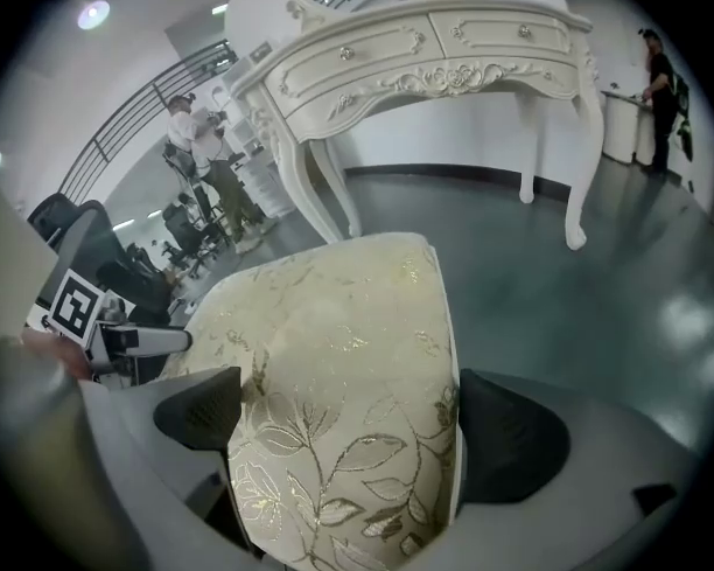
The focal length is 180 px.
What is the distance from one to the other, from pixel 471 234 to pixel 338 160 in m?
2.037

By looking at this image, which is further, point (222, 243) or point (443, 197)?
point (222, 243)

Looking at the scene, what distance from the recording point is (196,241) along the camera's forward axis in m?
2.318

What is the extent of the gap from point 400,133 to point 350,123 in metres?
1.293

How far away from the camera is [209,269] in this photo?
6.739ft

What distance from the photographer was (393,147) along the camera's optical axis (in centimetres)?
134.0

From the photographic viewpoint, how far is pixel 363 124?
136.1cm

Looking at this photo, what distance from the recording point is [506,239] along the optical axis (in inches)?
25.12

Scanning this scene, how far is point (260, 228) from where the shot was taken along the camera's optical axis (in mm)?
1976

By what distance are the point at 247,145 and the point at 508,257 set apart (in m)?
2.890

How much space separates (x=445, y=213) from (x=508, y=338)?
2.436ft

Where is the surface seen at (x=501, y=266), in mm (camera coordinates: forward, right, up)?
(582, 563, 72)

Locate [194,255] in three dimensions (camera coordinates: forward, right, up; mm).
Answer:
(2287, -2747, 516)

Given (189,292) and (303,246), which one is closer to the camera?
(303,246)

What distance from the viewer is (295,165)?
41.1 cm

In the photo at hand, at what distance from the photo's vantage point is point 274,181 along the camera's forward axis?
1.765 meters

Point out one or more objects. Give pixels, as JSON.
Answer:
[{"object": "white carved dressing table", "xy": [436, 55]}]

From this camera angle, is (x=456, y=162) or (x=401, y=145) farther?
(x=401, y=145)
